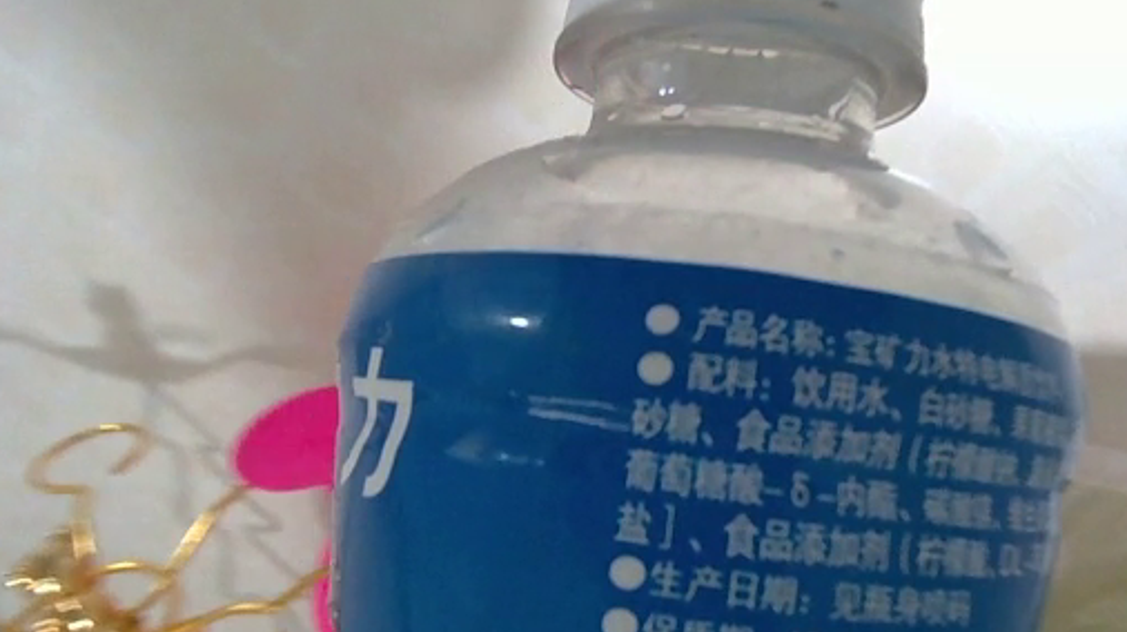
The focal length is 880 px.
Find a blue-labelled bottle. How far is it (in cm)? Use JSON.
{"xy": [702, 524], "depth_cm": 5.5}
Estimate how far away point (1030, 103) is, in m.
0.307
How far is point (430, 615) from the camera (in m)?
0.060
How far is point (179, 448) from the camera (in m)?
0.513
